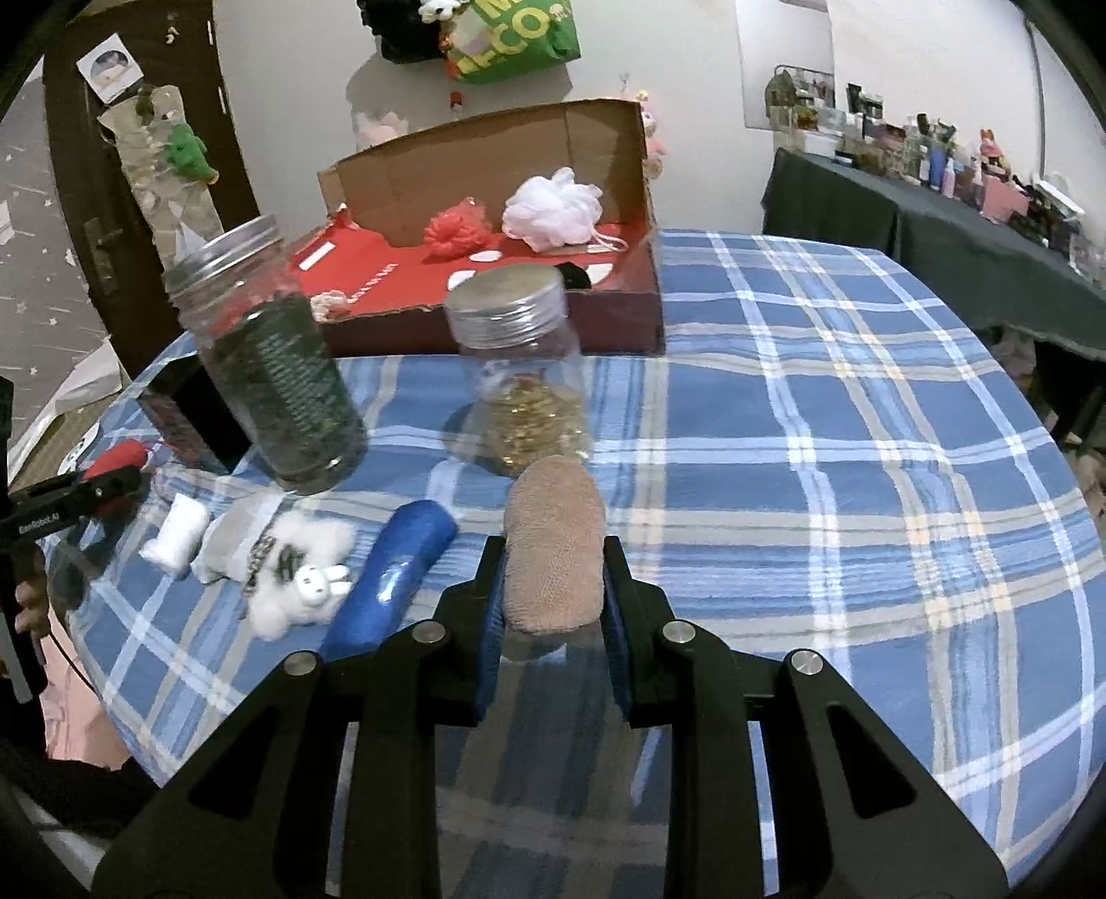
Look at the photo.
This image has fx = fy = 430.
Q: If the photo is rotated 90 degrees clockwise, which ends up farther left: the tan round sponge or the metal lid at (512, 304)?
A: the tan round sponge
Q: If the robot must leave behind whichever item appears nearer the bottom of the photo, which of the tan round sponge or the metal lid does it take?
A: the metal lid
